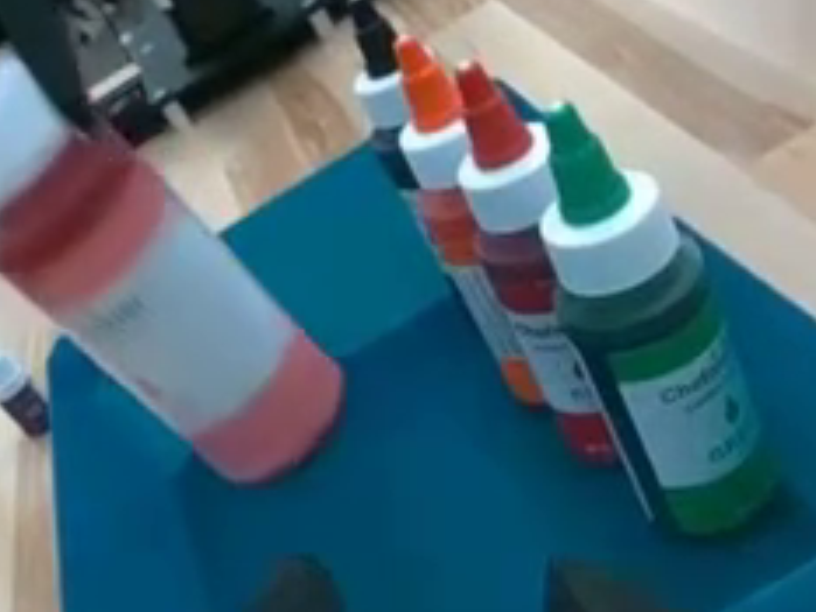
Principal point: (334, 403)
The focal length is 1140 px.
What would the coordinates of the green-capped bottle be in the camera's reference frame (x right, y up, z backward), in centimetres? [6.6, 1.9, -24.7]
